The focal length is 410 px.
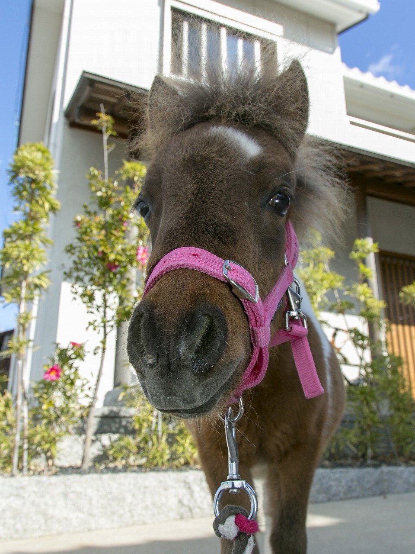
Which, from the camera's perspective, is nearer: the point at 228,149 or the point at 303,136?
the point at 228,149

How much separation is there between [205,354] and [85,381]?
3.83 m

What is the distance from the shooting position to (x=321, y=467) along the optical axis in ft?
14.1

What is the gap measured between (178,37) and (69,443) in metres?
3.50

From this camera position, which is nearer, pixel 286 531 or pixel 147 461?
pixel 286 531

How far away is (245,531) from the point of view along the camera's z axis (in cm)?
124

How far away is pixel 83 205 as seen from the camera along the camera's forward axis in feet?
12.6

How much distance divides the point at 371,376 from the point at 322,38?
6.48m

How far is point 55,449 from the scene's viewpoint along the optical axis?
341cm

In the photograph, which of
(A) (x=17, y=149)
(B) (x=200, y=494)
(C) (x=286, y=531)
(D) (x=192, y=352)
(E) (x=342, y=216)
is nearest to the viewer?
(D) (x=192, y=352)

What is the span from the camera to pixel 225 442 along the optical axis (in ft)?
5.99

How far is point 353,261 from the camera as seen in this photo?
25.2 feet

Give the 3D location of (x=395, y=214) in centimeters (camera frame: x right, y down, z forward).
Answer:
(406, -135, 895)

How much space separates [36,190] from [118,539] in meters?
2.93

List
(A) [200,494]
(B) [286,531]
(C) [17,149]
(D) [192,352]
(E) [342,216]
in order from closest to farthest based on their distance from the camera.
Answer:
(D) [192,352]
(B) [286,531]
(E) [342,216]
(A) [200,494]
(C) [17,149]

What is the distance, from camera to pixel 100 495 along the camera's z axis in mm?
3047

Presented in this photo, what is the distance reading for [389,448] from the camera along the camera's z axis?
5.07 metres

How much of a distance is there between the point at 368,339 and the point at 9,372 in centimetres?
652

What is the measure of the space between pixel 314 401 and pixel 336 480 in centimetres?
257

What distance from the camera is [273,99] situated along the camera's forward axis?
1.85 m

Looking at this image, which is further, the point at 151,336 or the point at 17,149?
the point at 17,149

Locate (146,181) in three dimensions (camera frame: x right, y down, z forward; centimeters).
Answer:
(-25, -38, 168)

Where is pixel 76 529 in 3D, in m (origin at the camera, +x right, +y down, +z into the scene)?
(-0.94, 1.80, 2.96)
